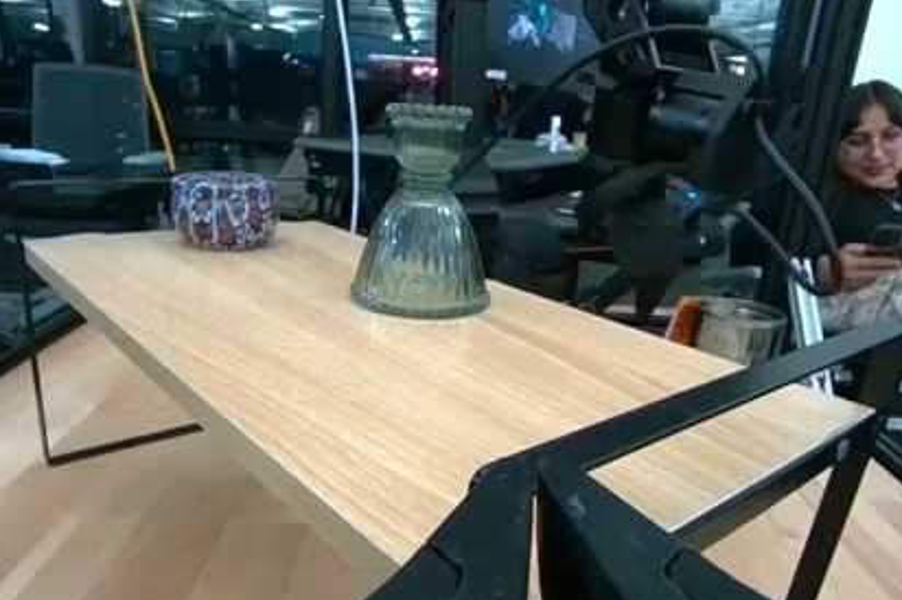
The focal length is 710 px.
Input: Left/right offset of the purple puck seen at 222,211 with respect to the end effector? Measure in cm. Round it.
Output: 15 centimeters to the left
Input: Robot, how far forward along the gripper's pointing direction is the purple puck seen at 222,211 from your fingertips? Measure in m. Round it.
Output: 0.32 meters
